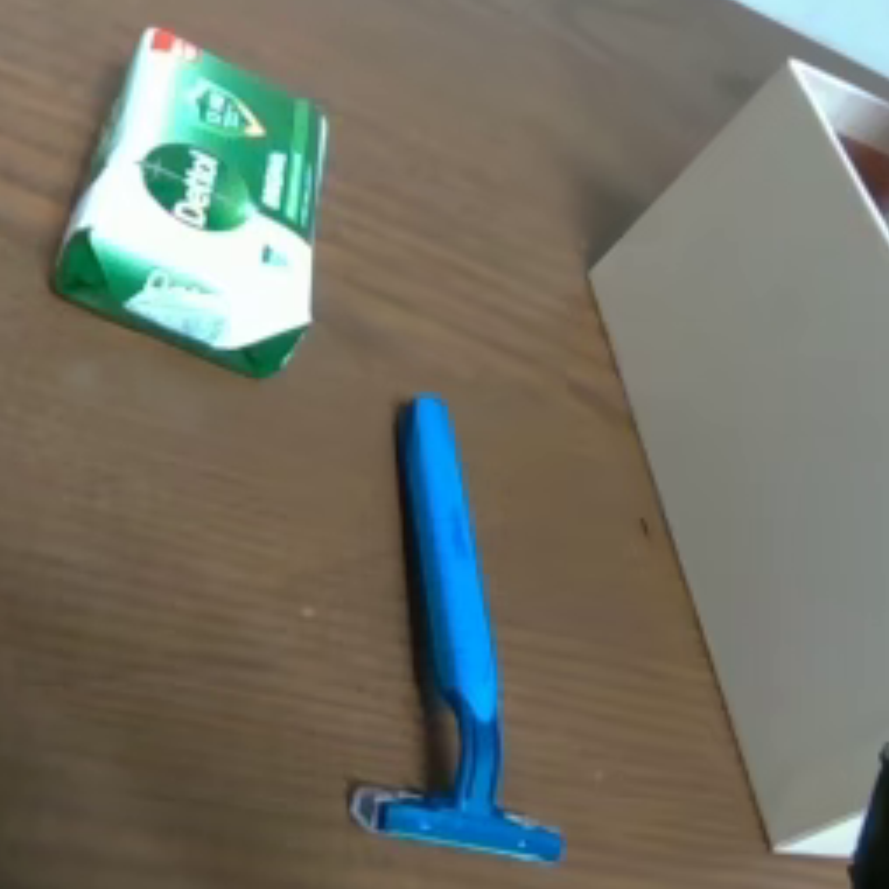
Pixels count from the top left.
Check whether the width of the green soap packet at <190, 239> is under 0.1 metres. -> yes
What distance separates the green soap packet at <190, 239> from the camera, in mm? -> 255
